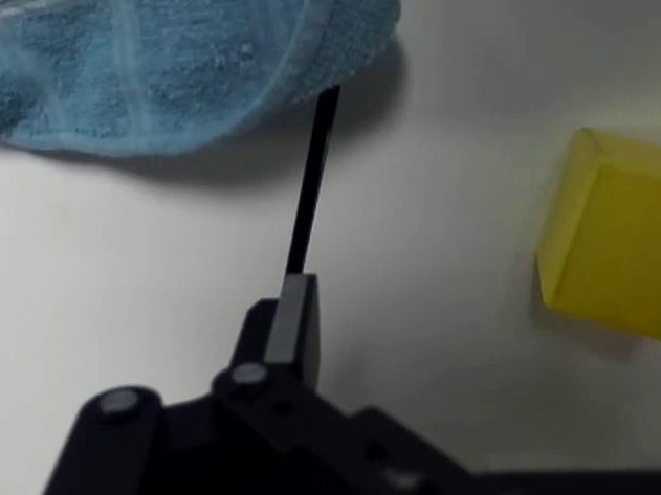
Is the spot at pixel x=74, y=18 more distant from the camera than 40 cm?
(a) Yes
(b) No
(b)
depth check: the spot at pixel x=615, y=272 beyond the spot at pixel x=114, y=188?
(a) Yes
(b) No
(b)
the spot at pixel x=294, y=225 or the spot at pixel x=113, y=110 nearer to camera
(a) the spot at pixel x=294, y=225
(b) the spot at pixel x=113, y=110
(b)
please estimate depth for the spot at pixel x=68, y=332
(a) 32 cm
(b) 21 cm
(a)
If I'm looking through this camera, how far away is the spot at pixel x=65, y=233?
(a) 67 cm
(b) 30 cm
(b)
